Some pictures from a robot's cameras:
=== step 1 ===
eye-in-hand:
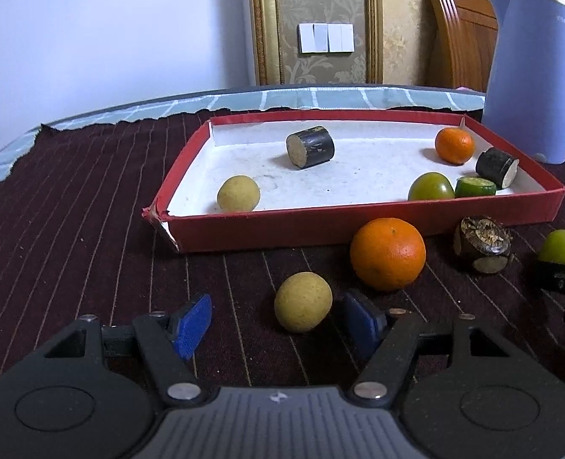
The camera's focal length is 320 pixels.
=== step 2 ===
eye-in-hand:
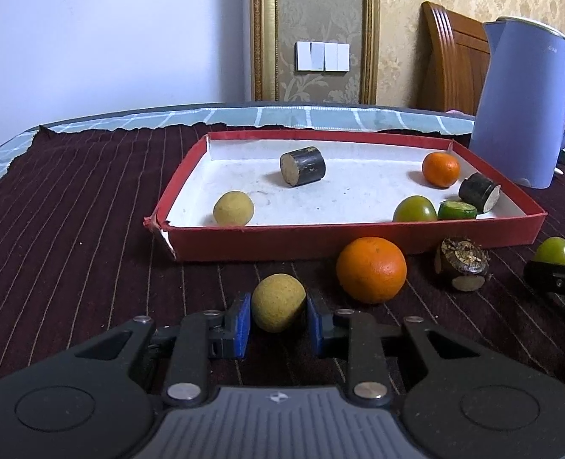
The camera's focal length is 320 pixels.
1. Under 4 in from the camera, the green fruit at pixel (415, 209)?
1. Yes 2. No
2.
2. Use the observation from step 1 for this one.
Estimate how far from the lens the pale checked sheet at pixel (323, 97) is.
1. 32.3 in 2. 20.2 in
2.
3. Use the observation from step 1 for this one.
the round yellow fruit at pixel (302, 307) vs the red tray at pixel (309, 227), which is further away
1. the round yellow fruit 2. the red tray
2.
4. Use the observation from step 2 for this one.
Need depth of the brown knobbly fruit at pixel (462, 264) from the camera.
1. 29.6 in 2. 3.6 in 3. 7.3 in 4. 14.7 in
3.
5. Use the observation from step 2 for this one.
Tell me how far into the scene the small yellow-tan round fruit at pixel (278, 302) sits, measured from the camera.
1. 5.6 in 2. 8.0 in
1.
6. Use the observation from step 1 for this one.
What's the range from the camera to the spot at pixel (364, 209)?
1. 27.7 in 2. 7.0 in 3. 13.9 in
2.
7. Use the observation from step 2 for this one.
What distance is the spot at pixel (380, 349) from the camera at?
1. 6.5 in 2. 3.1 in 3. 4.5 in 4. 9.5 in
2.
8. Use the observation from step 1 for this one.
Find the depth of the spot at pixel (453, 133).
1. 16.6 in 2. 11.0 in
2.
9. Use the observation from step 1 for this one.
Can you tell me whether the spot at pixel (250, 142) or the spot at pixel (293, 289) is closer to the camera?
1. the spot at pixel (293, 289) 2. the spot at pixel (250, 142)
1.
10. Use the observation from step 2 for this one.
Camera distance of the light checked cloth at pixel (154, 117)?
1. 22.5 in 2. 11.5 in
1.
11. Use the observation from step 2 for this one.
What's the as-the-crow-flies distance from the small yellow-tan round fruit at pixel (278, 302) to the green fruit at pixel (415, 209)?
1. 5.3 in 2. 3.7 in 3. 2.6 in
1.
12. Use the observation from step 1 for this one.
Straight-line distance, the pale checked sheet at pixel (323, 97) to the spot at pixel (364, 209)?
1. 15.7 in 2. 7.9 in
1.
